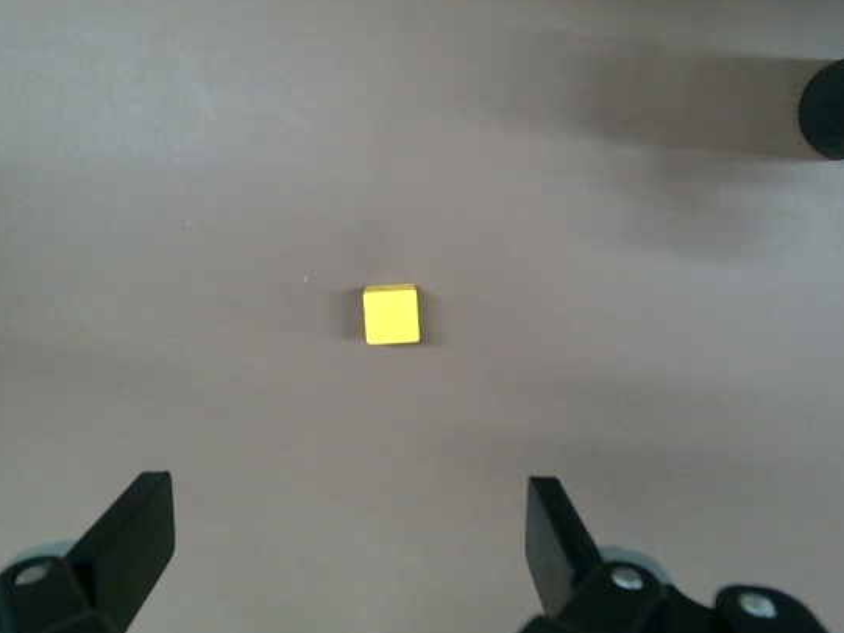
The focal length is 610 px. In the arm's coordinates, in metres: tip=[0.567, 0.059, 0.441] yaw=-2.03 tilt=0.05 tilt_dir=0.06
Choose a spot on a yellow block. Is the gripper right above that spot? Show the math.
Yellow block: pixel (389, 304)
Going straight down, the gripper lands at: (389, 303)
Error right in the picture ≈ 0.000 m
Error up in the picture ≈ -0.001 m
Picture right, in the arm's axes = (cos(yaw), sin(yaw)) = (cos(-2.03), sin(-2.03)) = (-0.443, -0.896)
Picture up, in the arm's axes = (-sin(yaw), cos(yaw)) = (0.896, -0.443)
Move = error right × picture right + error up × picture up = 0.000 × (-0.443, -0.896) + (-0.001) × (0.896, -0.443) = (-0.001, 0.000) m
New position = tip + move = (0.567, 0.059) + (-0.001, 0.000) = (0.566, 0.059) m
Distance to move = √((-0.001)² + 0.000²) = 0.001 m
Lined up (within 0.02 m)? 0.001 < 0.02, so yes
